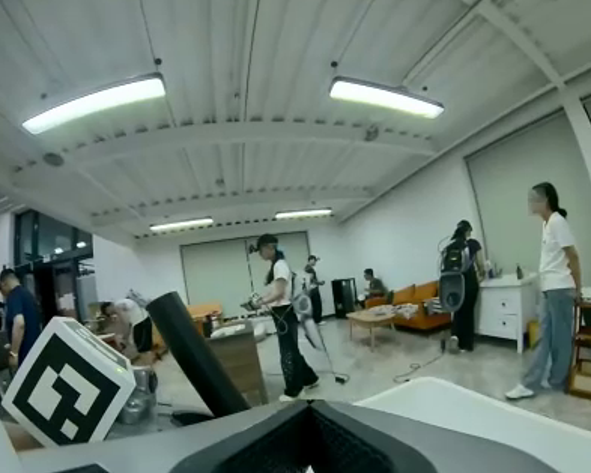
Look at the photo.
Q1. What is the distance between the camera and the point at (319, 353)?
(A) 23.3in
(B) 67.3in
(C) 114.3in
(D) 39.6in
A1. (C) 114.3in

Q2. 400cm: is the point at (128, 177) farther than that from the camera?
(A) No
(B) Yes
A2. (A) No

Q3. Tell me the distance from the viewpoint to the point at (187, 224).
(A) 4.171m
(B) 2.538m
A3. (A) 4.171m

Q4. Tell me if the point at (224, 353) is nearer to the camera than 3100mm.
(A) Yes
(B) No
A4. (A) Yes

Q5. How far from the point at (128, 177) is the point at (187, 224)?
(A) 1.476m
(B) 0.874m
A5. (A) 1.476m

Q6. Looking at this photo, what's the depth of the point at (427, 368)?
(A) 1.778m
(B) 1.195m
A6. (A) 1.778m

